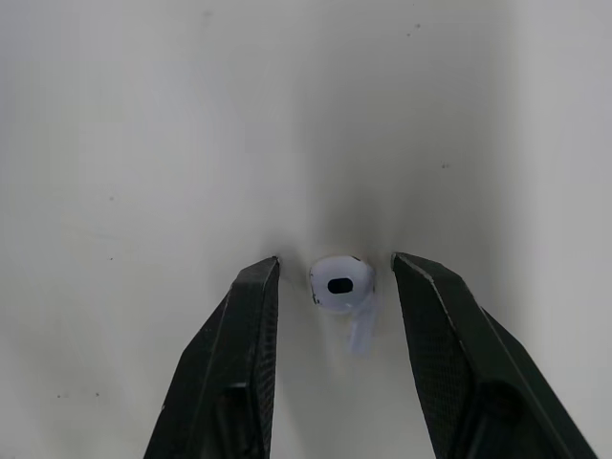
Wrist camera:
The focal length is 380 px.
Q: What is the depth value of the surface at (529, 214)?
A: around 9.9 centimeters
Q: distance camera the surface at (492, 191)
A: around 9.6 centimeters
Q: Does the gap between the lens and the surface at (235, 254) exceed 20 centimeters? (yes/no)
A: no
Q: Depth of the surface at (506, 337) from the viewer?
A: around 6.4 centimeters
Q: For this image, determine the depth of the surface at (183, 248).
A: around 10.3 centimeters
